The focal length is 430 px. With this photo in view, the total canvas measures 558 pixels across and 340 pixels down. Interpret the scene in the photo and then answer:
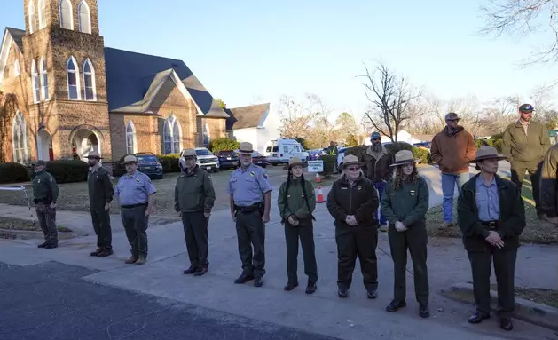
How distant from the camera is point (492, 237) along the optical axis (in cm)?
416

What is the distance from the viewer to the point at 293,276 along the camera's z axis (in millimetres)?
5660

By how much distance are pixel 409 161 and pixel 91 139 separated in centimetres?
2896

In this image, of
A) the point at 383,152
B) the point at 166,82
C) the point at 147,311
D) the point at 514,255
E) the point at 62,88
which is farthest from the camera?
the point at 166,82

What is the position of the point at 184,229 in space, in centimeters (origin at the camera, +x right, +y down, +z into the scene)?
(-149, 94, 673)

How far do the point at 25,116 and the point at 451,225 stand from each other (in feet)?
97.0

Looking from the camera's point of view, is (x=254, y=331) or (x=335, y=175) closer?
(x=254, y=331)

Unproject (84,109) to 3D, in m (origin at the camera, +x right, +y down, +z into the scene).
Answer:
(-12.44, -3.86, 27.21)

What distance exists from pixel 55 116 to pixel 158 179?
762cm

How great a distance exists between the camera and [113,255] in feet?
26.5

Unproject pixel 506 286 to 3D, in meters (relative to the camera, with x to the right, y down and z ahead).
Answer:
(2.26, 1.15, 4.23)

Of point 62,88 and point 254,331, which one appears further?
point 62,88

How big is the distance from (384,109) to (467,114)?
193 ft

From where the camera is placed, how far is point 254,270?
19.9ft

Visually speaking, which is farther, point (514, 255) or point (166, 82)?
point (166, 82)

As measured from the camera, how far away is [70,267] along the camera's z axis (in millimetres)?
7183

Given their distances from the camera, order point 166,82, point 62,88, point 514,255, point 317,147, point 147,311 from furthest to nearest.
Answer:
point 317,147 → point 166,82 → point 62,88 → point 147,311 → point 514,255

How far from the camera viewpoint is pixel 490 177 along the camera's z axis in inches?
172

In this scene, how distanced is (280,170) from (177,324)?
24.1 metres

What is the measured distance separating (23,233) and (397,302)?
9.32 meters

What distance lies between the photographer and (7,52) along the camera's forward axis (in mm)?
30215

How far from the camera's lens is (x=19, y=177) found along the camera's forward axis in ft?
77.9

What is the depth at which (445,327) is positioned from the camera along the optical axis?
428 cm
